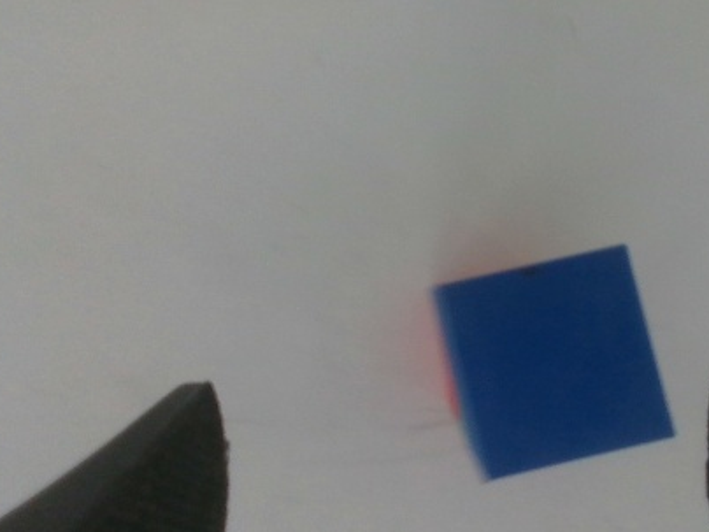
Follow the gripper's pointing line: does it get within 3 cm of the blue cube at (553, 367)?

no

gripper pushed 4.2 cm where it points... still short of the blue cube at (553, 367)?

yes

